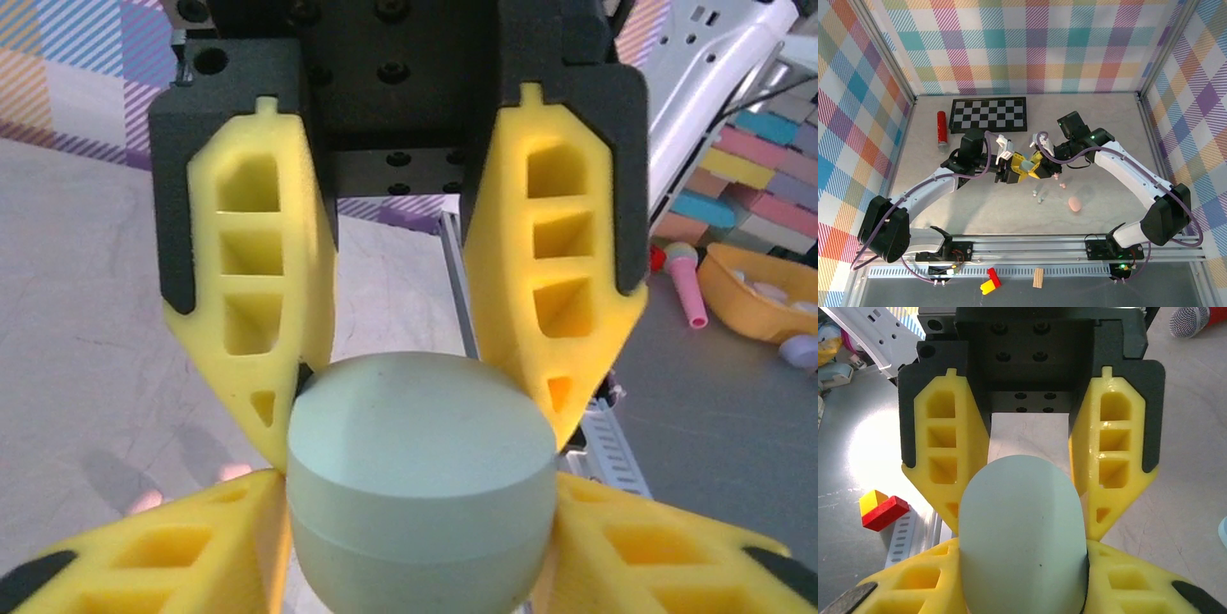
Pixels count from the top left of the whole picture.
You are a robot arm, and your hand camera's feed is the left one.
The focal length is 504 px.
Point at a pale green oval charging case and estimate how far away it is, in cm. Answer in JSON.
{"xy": [417, 494], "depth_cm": 6.1}
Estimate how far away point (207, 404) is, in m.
0.369
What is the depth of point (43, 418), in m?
0.325
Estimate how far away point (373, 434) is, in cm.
7.0
